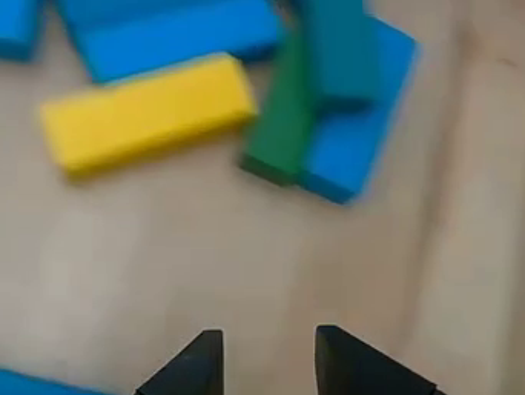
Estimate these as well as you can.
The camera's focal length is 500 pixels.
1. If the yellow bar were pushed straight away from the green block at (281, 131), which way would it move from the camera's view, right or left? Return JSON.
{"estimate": "left"}
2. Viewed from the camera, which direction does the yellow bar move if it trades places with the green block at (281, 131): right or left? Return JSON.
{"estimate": "right"}
